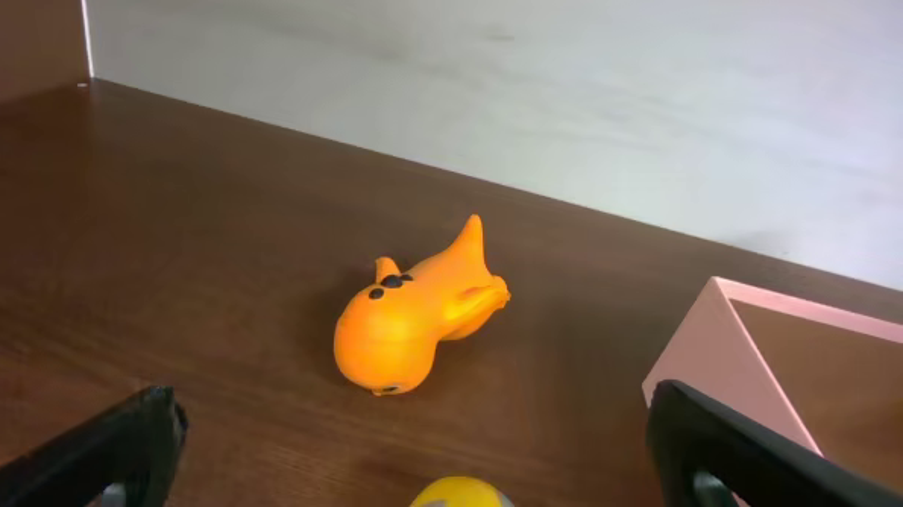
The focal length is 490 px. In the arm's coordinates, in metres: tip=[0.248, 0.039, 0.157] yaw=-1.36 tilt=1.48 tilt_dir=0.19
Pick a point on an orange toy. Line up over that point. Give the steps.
Orange toy: pixel (425, 307)
Going straight down, the gripper lands: below the image
Offset right in the image ≈ 0.027 m
Offset up in the image ≈ 0.168 m
Image right, in the arm's axes = (cos(yaw), sin(yaw)) = (cos(-1.36), sin(-1.36)) = (0.209, -0.978)
Image up, in the arm's axes = (-sin(yaw), cos(yaw)) = (0.978, 0.209)
Move = offset right · image right + offset up · image up = 0.027 · (0.209, -0.978) + 0.168 · (0.978, 0.209) = (0.170, 0.009) m
Goal = tip + move = (0.248, 0.039) + (0.170, 0.009) = (0.418, 0.048) m
Length of the move = √(0.170² + 0.009²) = 0.170 m
Lined up before the move (within 0.02 m)? 0.170 ≥ 0.02, so no
